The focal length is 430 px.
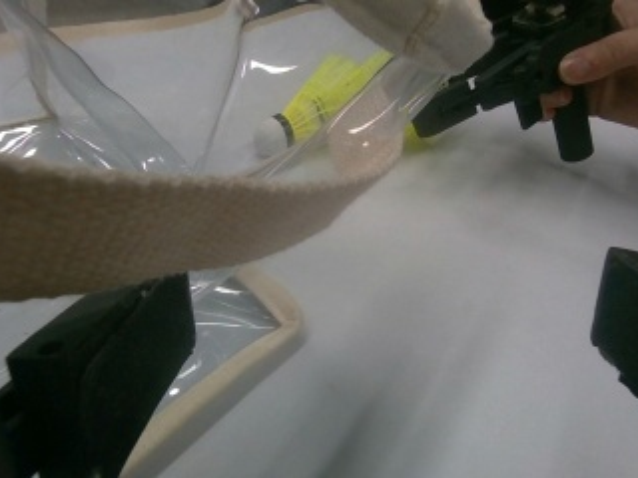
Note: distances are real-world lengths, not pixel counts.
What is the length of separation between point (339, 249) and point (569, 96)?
194 millimetres

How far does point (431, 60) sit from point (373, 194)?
198 mm

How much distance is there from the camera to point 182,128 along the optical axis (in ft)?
1.015

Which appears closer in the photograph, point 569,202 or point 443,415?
point 443,415

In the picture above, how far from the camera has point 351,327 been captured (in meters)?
0.194

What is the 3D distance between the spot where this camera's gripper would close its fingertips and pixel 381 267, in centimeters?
11.4

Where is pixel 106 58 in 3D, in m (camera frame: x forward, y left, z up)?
(0.378, 0.179, 0.153)

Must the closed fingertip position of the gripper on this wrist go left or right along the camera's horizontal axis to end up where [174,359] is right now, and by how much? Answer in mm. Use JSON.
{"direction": "left", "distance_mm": 45}

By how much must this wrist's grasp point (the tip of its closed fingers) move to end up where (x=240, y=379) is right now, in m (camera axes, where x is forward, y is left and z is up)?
(0.051, 0.047, -0.045)

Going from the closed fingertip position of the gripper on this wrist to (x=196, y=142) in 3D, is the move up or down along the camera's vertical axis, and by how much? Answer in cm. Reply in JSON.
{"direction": "up", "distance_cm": 7.3}

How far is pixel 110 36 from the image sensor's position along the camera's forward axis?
16.24 inches

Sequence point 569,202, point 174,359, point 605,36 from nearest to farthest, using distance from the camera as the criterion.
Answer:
1. point 174,359
2. point 605,36
3. point 569,202

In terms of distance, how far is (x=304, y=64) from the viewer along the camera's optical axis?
0.429m

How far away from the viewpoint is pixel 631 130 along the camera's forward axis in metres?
0.410

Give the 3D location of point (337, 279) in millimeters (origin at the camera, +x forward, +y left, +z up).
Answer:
(216, -10, -20)

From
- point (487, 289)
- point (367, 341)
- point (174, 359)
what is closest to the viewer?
point (174, 359)

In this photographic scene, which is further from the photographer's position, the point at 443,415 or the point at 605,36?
the point at 605,36

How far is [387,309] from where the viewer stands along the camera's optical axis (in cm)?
20.4

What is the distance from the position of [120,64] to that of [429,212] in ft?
0.946

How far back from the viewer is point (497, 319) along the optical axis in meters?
0.207

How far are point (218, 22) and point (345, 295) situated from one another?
1.323 ft

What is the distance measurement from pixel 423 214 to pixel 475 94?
0.266 feet

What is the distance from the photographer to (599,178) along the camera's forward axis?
32.8 cm

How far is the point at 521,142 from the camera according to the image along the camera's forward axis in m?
0.355

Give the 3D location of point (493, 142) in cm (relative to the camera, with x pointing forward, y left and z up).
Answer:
(34.9, -14.5, 8.0)

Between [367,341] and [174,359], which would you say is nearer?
[174,359]
